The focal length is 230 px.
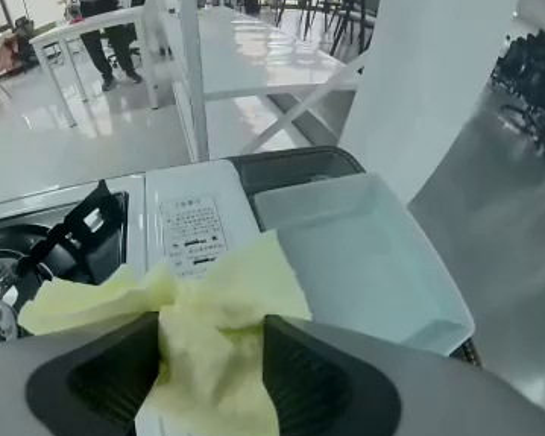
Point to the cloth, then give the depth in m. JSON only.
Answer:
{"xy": [211, 327], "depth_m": 0.095}

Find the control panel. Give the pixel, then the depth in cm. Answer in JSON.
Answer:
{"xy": [190, 228], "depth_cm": 14.0}

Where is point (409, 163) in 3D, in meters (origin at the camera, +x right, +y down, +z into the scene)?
(0.414, -0.155, 0.661)

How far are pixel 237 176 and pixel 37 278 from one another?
16.5cm

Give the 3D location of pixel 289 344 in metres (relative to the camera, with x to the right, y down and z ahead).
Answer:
(0.007, 0.045, 0.078)

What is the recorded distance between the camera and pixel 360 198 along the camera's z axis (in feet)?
0.902

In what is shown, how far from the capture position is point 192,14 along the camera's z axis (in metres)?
0.328

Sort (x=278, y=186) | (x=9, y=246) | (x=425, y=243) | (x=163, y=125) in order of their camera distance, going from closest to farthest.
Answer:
(x=9, y=246) < (x=425, y=243) < (x=278, y=186) < (x=163, y=125)

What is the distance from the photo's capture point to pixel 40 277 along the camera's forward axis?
96mm

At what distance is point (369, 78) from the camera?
1.783 ft

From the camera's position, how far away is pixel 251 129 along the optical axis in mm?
1218

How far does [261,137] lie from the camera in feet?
2.235

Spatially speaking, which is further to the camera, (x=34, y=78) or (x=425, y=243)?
(x=34, y=78)

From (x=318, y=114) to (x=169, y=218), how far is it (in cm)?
109.1

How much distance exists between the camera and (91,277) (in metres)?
0.109

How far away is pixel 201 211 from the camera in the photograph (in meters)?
0.150

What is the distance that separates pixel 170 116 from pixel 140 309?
179.5 centimetres

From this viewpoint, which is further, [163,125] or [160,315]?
[163,125]

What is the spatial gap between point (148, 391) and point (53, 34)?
203.1cm
